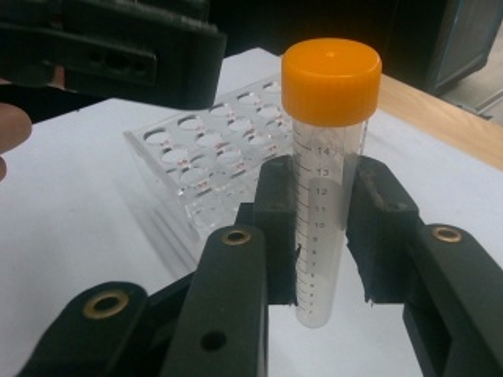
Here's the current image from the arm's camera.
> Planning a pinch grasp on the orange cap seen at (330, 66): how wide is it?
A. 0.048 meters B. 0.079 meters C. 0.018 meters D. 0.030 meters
C
